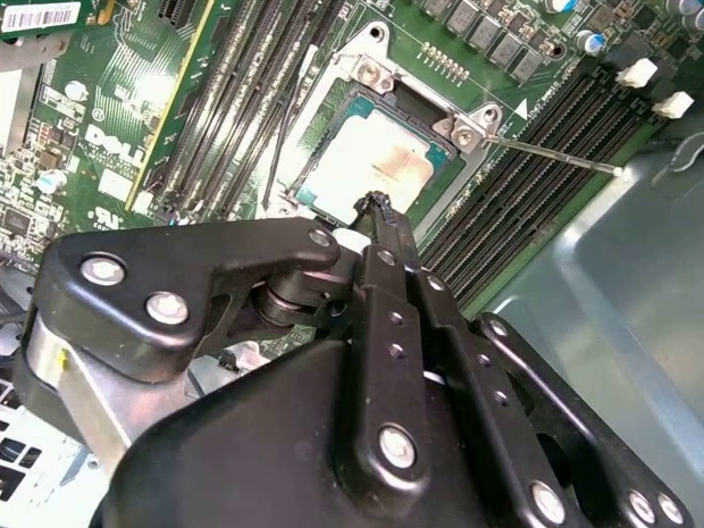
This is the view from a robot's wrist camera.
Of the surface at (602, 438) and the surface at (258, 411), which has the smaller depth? surface at (258, 411)
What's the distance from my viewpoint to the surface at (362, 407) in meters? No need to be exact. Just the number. 0.07
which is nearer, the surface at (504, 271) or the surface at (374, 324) surface at (374, 324)
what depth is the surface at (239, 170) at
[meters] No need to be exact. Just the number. 0.20
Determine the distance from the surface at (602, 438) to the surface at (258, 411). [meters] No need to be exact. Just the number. 0.08
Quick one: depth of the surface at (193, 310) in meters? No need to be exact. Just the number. 0.07
